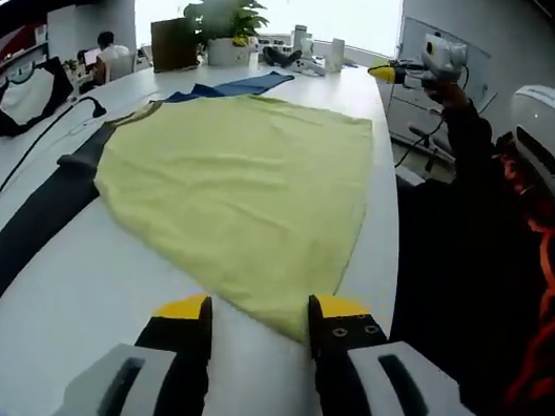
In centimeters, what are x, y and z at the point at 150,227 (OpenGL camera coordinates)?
(-10.4, -1.7, -16.1)

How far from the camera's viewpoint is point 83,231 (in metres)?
0.146

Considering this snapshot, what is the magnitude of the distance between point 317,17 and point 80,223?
2.601 m

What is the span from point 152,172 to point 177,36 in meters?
0.898

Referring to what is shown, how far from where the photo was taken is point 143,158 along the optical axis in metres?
0.229

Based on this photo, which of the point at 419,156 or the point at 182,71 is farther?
the point at 419,156

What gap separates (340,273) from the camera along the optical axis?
0.489 ft

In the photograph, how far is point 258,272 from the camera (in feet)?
0.473

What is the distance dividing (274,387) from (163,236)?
134 mm

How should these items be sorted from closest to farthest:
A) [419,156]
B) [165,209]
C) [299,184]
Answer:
[165,209]
[299,184]
[419,156]

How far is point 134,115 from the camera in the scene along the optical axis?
0.330 m

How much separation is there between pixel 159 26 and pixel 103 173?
885mm

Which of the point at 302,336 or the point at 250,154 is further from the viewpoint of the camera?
the point at 250,154

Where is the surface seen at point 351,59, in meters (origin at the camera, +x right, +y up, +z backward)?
(0.796, 1.515, -1.807)

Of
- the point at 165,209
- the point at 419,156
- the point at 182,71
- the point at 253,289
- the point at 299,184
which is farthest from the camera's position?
the point at 419,156

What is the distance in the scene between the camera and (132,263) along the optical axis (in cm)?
13.6

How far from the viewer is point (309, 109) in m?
0.377

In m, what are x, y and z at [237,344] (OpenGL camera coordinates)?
(-0.022, -0.080, -0.110)

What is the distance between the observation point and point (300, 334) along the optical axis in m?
0.116

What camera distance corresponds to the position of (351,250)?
166 millimetres

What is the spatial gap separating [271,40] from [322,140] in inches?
36.03

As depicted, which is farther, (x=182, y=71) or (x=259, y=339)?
(x=182, y=71)

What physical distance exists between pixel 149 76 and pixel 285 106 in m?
0.722
